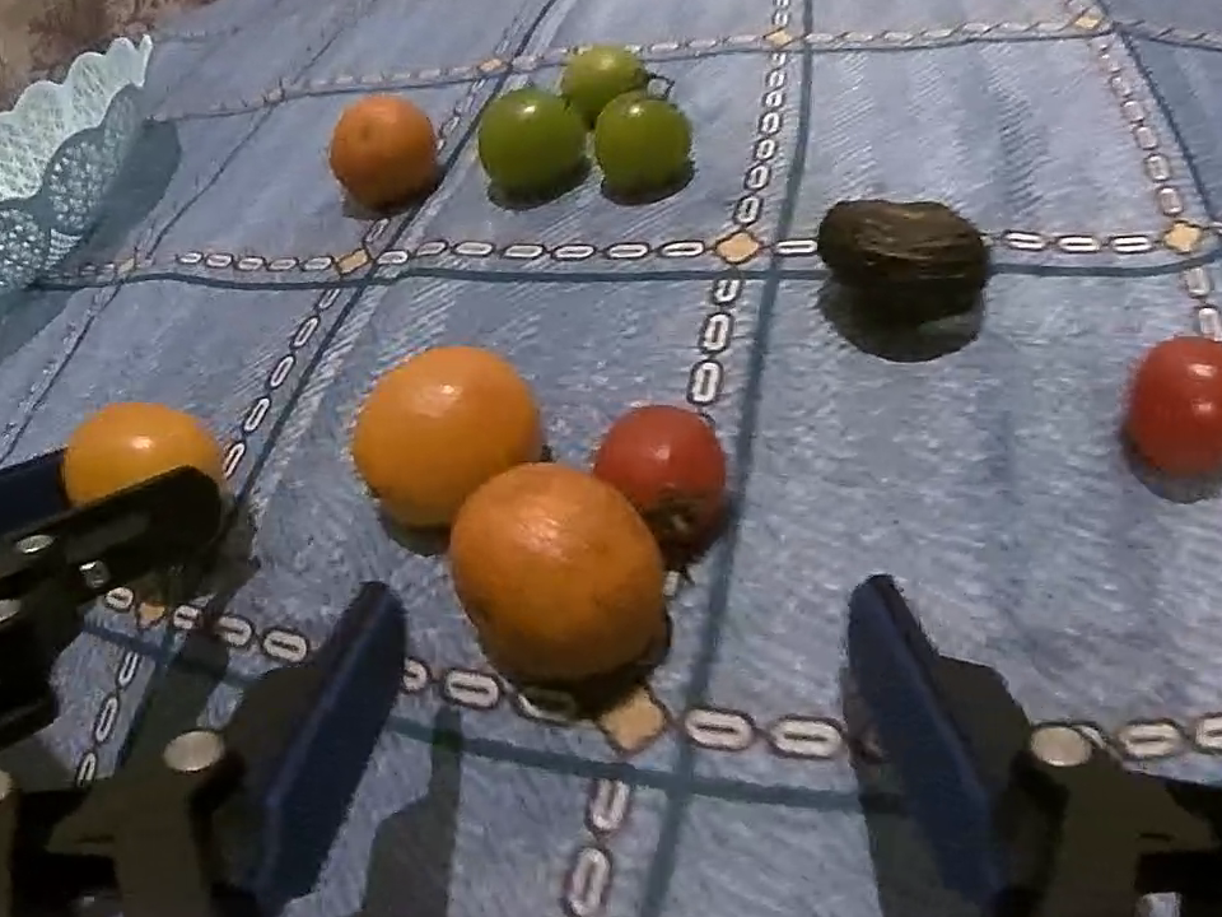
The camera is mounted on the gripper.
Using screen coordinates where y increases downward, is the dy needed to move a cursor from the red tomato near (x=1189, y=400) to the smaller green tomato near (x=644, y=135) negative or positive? negative
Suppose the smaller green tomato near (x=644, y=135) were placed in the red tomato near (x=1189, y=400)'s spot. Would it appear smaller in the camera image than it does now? no
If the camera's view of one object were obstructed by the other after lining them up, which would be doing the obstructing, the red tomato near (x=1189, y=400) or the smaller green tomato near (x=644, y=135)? the red tomato
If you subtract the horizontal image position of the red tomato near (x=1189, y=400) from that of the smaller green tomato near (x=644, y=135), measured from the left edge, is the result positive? no
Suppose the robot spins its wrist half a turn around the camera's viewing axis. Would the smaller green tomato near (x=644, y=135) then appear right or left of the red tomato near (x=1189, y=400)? right
